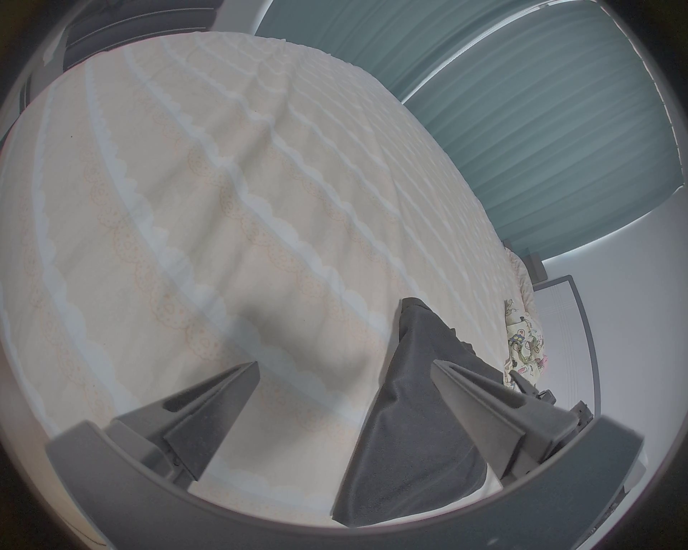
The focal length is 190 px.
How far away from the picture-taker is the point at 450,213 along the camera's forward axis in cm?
41.8

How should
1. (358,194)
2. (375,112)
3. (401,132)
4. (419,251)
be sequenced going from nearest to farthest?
(358,194) < (419,251) < (375,112) < (401,132)

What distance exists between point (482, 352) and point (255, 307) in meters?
0.405

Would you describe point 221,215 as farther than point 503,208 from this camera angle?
No

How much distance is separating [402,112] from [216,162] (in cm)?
91.7

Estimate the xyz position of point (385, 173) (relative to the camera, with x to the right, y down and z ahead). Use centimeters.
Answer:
(6.8, -16.6, 27.3)

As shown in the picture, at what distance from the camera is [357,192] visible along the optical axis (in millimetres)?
212

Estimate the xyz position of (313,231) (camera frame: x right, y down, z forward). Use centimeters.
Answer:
(-2.6, -3.8, 15.7)

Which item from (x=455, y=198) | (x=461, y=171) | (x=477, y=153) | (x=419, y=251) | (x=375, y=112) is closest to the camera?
(x=419, y=251)

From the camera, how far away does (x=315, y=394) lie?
11.3 cm

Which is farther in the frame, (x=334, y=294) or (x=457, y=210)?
(x=457, y=210)

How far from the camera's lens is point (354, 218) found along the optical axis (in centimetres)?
19.2

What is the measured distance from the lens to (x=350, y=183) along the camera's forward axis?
0.210m

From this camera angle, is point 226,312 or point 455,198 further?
point 455,198

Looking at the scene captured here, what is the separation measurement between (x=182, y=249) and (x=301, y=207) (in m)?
0.100

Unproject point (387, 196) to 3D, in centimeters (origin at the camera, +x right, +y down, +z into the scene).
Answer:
(6.2, -11.3, 24.9)

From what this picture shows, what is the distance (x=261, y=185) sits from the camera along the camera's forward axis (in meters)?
0.139

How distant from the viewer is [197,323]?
8.8 centimetres

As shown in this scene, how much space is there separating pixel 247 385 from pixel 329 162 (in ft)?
0.747

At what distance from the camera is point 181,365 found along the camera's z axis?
0.075m

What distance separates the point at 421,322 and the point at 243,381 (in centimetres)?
15.1

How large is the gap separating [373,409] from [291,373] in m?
0.075

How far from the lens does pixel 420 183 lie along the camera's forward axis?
1.173ft
